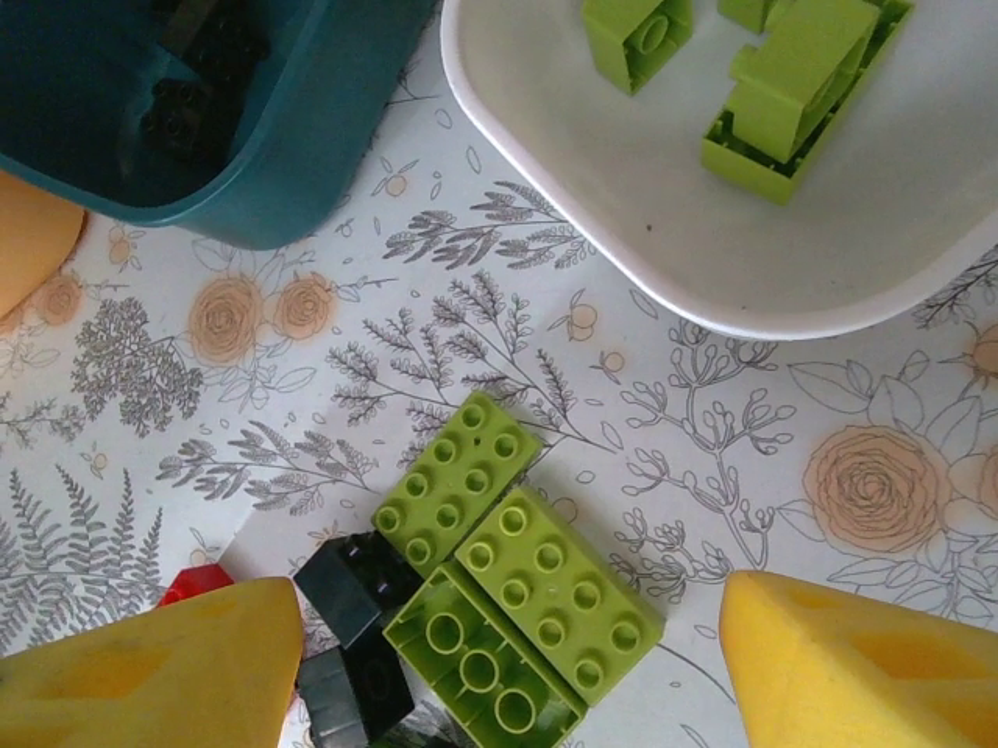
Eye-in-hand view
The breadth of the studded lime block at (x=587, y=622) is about 3.3cm.
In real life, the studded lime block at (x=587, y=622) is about 6.2cm long.
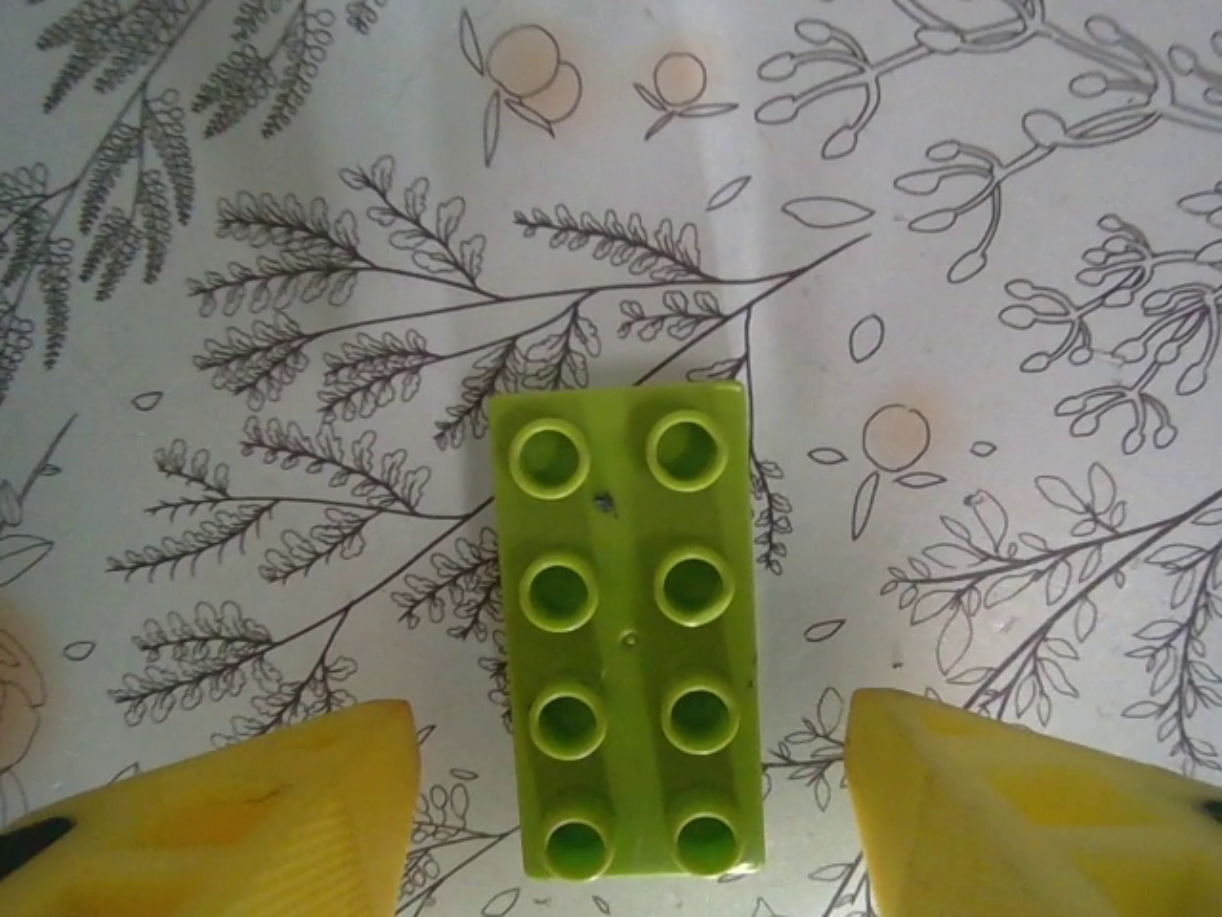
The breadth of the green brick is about 3.0cm.
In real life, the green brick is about 6.1cm long.
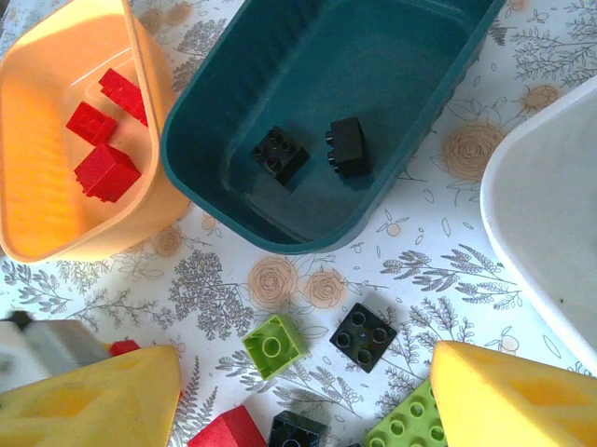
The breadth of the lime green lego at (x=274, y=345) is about 3.5cm.
